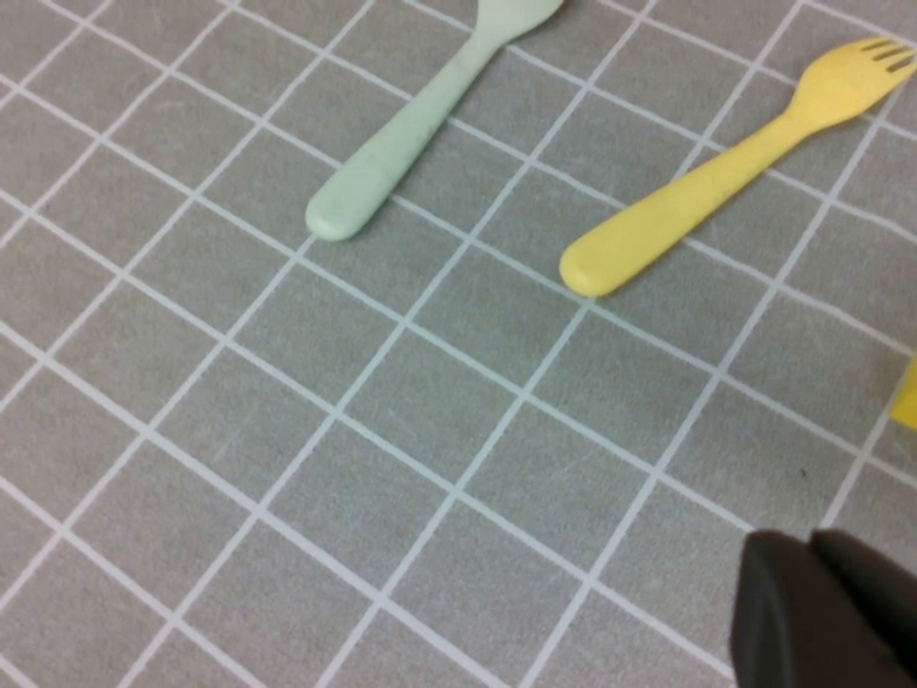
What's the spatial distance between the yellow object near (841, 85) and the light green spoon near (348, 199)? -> 17.3 cm
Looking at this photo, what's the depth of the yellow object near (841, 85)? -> 29.9 cm
